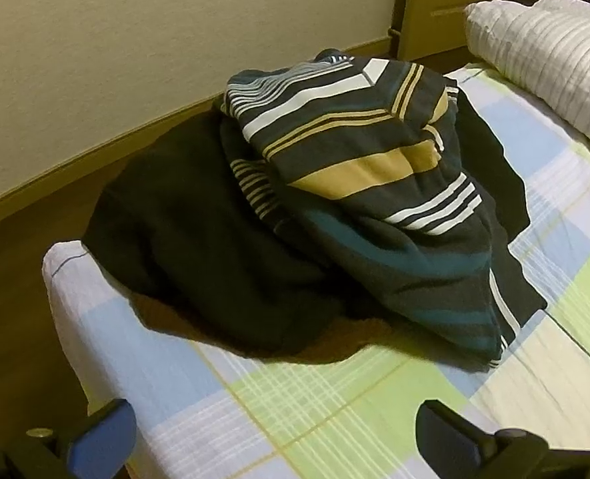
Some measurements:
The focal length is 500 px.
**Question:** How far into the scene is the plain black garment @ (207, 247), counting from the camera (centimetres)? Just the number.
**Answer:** 42

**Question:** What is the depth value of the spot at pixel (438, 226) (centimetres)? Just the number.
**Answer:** 43

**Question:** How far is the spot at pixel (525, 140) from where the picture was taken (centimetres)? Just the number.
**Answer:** 62

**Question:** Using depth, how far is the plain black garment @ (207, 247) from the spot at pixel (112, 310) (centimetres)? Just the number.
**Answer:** 11

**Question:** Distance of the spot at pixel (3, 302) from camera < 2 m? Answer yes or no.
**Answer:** Yes.

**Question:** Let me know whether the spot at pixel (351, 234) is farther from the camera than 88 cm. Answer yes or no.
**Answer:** No.

